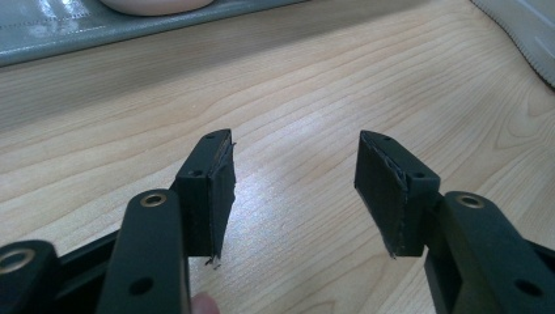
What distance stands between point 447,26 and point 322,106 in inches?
8.40

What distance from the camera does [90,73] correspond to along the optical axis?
16.6cm

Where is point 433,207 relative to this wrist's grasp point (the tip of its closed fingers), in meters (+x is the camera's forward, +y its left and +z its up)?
(-0.030, -0.039, -0.019)

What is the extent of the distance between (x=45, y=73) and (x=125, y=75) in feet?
0.133

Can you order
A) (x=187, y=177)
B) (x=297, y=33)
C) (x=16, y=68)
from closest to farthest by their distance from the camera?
(x=187, y=177) < (x=16, y=68) < (x=297, y=33)

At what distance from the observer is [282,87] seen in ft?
0.645

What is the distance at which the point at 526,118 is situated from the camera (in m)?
0.245

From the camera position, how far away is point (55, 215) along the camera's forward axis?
123 mm

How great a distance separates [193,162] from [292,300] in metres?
0.082

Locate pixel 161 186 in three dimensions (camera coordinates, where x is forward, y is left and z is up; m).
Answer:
(0.141, 0.058, -0.015)

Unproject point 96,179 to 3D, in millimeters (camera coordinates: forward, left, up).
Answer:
(135, 87, -11)

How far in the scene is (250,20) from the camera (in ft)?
0.750

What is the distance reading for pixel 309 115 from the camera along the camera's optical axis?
0.618 feet

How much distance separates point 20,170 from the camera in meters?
0.129

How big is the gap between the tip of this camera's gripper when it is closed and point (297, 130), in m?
0.073

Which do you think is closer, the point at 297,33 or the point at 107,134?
the point at 107,134

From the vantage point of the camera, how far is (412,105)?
21.9 cm

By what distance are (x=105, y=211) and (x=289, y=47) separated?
169 millimetres

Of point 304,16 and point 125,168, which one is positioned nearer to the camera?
point 125,168

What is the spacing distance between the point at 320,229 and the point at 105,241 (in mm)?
103

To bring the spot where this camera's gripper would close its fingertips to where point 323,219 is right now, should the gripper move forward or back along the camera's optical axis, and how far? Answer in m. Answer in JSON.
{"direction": "forward", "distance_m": 0.043}

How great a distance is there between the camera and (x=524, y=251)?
0.187 ft

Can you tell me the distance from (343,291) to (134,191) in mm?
111

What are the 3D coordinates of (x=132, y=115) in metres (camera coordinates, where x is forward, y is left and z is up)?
(0.158, 0.081, 0.023)

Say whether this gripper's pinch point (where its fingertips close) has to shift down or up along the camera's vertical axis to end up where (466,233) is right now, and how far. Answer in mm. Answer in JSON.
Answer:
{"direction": "down", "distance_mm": 21}

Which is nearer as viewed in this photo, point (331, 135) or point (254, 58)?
point (331, 135)

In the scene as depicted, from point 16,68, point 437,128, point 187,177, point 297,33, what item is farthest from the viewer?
point 297,33
